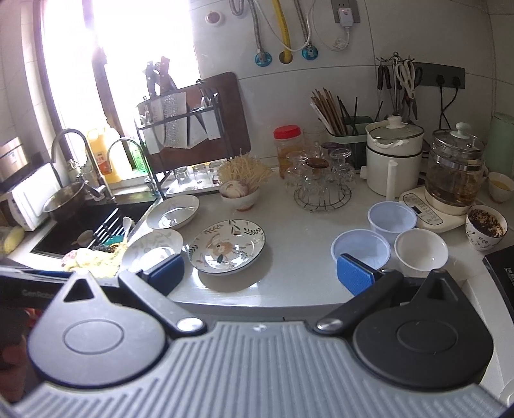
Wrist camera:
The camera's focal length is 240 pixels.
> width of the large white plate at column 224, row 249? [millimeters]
182 mm.
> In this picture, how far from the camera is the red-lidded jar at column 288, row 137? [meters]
0.743 m.
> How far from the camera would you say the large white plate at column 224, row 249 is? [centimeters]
55.3 cm.
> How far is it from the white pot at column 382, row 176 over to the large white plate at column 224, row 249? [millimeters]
456 mm.
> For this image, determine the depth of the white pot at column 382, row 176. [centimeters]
58.3 cm.
